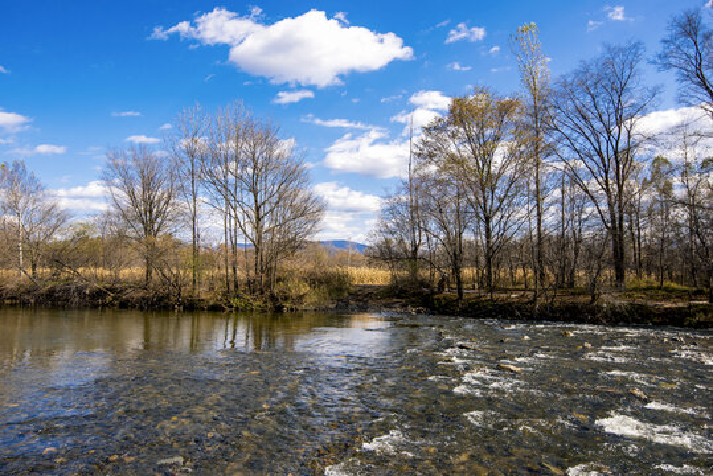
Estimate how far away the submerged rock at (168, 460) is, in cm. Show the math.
Edge pixels: (157, 461), (183, 461)
Real size ≈ 31.2 cm
Size in pixels = 183 − 157 = 26 px
Focal length ≈ 410 px
Depth = focal length × real size / size in pixels = 410 × 31.2 / 26 = 492.0 cm
